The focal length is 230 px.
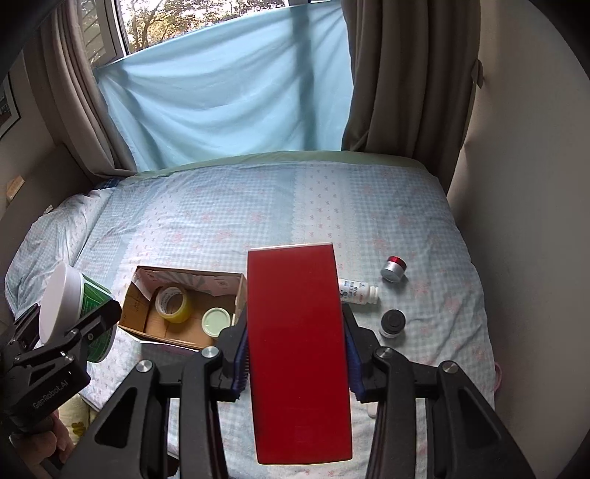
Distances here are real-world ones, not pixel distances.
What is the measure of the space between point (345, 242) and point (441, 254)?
0.899ft

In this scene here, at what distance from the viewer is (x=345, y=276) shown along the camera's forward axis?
1.747 feet

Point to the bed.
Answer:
(221, 206)

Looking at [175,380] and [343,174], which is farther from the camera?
[343,174]

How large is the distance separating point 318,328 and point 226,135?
115.9cm

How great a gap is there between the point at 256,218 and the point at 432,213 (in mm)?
544

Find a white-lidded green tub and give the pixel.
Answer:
(75, 311)

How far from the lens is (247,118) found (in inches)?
36.48

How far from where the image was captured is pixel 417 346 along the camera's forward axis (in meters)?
0.41

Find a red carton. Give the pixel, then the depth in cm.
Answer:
(298,350), 8.5 cm

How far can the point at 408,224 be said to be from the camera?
0.59 metres

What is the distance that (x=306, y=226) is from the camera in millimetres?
627

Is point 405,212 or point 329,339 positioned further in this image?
point 405,212

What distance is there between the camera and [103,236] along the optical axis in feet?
2.36

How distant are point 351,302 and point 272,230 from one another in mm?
295

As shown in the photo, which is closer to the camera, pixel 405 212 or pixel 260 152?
pixel 405 212

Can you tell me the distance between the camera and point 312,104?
857 mm

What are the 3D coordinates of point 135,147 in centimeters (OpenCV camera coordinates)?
(-99.6, -65.0, 103.1)

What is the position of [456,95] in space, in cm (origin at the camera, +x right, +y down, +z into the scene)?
(57.3, -55.9, 50.0)

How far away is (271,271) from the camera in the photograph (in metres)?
0.10
